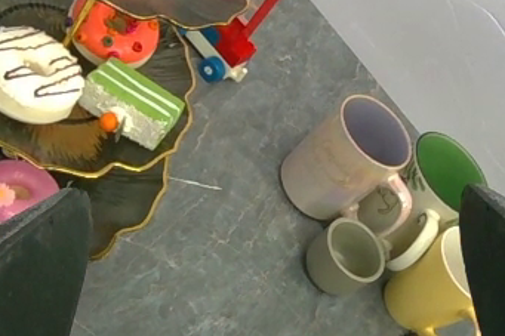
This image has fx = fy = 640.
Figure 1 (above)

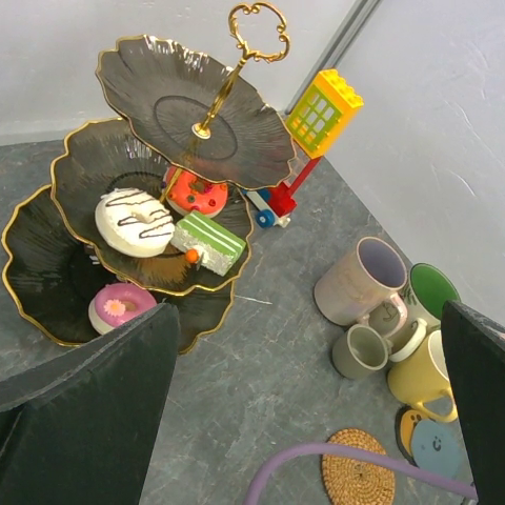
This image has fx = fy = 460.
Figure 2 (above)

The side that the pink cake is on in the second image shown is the left.
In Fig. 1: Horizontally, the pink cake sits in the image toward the left.
